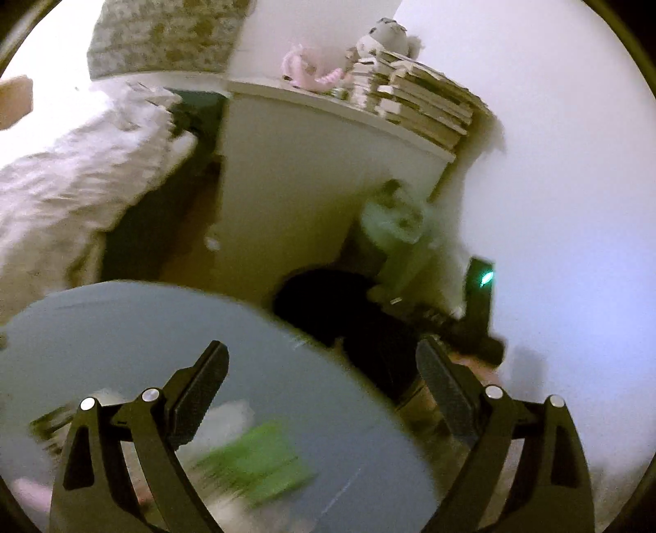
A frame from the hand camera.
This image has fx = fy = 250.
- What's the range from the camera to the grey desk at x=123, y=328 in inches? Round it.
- The grey desk at x=123, y=328 is at a depth of 8 inches.
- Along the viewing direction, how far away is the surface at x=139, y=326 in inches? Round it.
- The surface at x=139, y=326 has a depth from the camera of 8 inches.
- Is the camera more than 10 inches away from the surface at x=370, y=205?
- yes
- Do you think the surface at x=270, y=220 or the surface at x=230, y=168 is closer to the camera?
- Depth-wise, of the surface at x=270, y=220 and the surface at x=230, y=168, the nearer is the surface at x=230, y=168.
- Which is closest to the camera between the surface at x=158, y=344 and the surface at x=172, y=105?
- Between the surface at x=158, y=344 and the surface at x=172, y=105, the one more in the foreground is the surface at x=158, y=344.
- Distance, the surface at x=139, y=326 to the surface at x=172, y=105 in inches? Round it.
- Taking depth into account, the surface at x=139, y=326 and the surface at x=172, y=105 are 51 inches apart.
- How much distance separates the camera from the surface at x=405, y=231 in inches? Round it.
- The z-distance from the camera to the surface at x=405, y=231 is 19 inches.
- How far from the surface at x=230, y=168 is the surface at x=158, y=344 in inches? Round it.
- The surface at x=158, y=344 and the surface at x=230, y=168 are 18 inches apart.
